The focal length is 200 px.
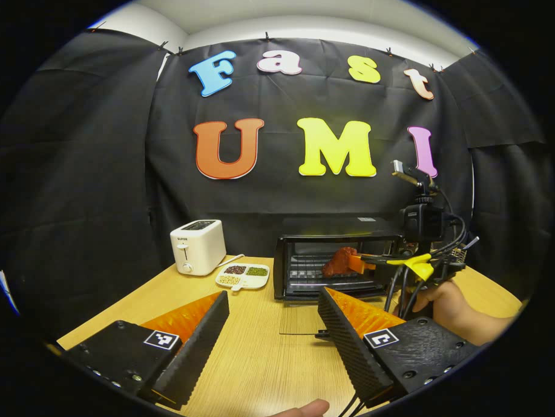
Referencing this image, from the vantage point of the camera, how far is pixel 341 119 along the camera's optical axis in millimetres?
758

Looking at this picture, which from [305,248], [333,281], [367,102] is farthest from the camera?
[367,102]

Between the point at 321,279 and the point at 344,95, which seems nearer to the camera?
the point at 321,279

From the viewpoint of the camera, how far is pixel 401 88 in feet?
2.203

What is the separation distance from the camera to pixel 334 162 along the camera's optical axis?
77.0 centimetres

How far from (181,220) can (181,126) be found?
1.559ft

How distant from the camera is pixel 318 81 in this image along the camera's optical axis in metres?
0.732

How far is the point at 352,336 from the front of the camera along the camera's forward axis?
7.2cm

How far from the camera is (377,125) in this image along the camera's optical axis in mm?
737

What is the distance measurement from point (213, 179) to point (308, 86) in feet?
2.174

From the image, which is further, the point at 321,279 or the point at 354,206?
the point at 354,206

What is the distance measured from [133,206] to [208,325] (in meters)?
0.753

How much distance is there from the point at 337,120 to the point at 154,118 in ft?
2.729

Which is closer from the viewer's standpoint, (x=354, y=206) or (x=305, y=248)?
(x=305, y=248)

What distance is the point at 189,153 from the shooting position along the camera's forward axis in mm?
732

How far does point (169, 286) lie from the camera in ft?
1.456

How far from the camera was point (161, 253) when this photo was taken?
0.763 meters

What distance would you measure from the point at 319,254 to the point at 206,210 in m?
0.485

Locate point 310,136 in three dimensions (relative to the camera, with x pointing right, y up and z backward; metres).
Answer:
(0.139, 0.348, -0.760)

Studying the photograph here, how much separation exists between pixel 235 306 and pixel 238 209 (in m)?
0.454

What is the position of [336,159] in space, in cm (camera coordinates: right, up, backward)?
(25.1, 23.4, -76.8)

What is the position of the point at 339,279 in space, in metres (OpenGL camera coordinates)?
(0.165, -0.211, -0.461)

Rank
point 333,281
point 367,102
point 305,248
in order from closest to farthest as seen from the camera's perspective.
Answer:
point 333,281 → point 305,248 → point 367,102
